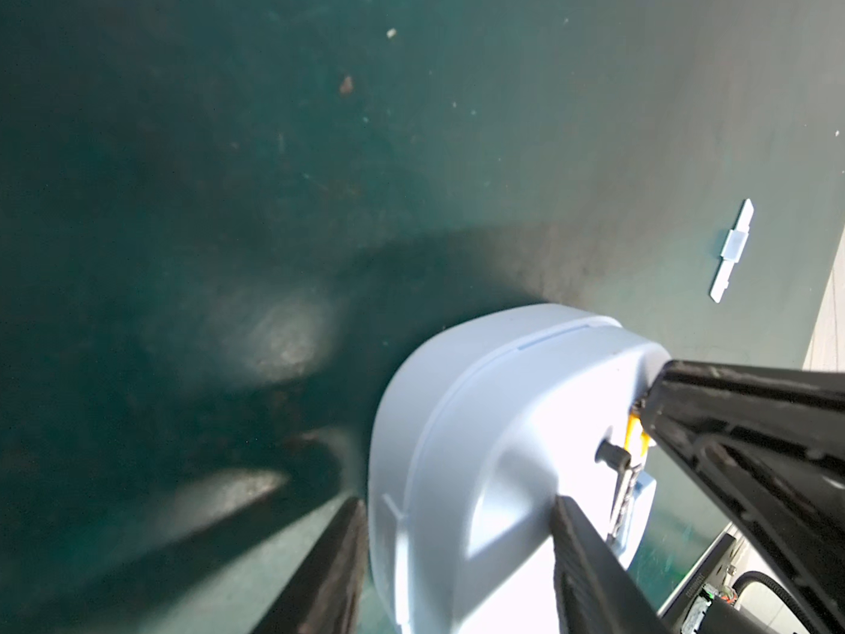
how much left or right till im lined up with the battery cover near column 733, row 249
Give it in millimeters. 156 mm right
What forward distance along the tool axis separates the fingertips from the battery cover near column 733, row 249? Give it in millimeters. 153 mm
